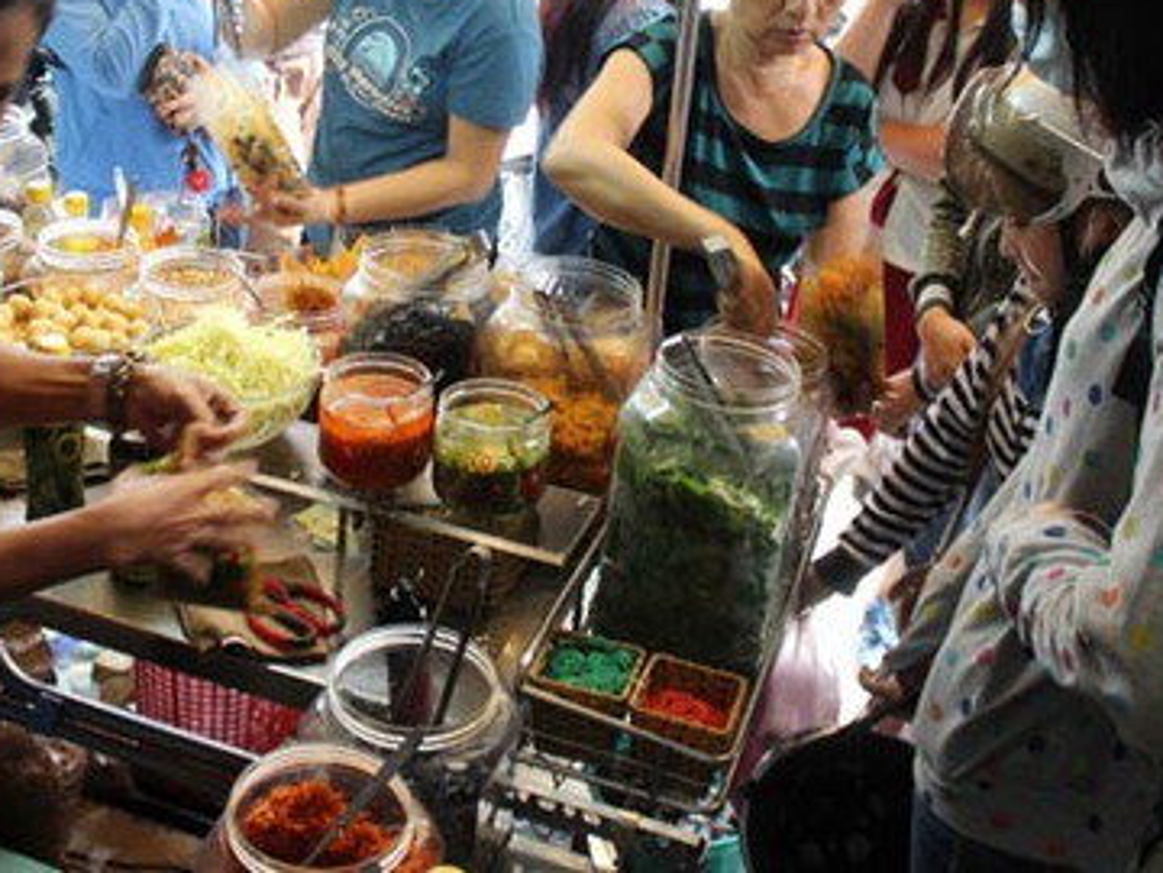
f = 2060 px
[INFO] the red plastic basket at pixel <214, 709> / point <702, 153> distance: 0.95 meters
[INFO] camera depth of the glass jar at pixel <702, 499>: 1.99 meters
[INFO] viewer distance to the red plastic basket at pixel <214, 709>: 2.42 meters
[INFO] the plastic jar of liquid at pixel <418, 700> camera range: 1.92 meters
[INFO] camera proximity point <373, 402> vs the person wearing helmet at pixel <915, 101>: Point <373, 402>
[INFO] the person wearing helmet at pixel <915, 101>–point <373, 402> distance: 1.57 meters
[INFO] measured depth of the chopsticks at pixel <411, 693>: 1.92 meters
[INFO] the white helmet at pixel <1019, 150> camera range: 2.15 meters
